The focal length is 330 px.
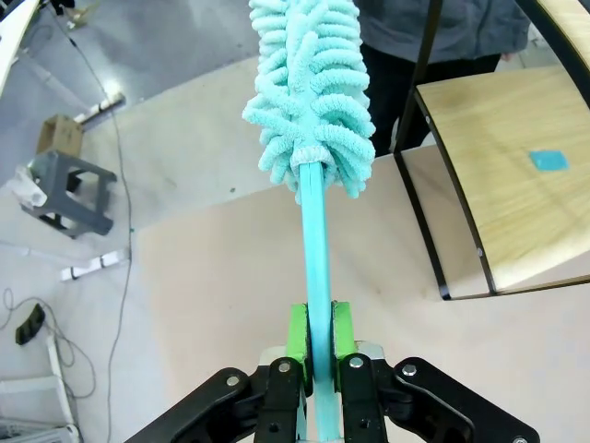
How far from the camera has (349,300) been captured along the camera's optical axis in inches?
15.95

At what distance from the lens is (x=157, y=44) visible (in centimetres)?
174.9

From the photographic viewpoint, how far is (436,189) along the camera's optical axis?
1.387 feet

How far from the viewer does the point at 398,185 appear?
43.1 centimetres

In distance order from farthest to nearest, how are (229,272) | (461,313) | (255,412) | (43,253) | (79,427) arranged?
(43,253) > (79,427) > (229,272) > (461,313) > (255,412)

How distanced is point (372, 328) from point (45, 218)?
1699mm

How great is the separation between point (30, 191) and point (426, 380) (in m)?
1.503

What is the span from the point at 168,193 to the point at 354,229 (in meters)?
1.284

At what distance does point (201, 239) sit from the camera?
1.485 feet

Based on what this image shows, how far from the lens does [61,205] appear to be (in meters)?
1.216

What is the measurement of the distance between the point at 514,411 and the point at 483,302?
0.167 meters

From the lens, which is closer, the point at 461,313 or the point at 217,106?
the point at 461,313

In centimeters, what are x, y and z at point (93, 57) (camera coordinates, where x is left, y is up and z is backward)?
(145.7, 121.0, -185.2)

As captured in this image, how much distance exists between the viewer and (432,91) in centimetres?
28.1

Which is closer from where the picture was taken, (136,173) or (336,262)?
(336,262)

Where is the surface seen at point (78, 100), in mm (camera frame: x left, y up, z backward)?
(1432, 831, -1746)

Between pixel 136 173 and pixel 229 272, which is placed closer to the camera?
pixel 229 272

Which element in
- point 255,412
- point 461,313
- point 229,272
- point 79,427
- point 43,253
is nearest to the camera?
point 255,412

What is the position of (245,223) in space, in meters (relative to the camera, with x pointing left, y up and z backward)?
(0.070, 0.005, -0.448)

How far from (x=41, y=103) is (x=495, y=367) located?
2795mm

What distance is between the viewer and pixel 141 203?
1508mm

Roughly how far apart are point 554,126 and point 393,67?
0.311 m

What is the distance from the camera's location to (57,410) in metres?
1.214
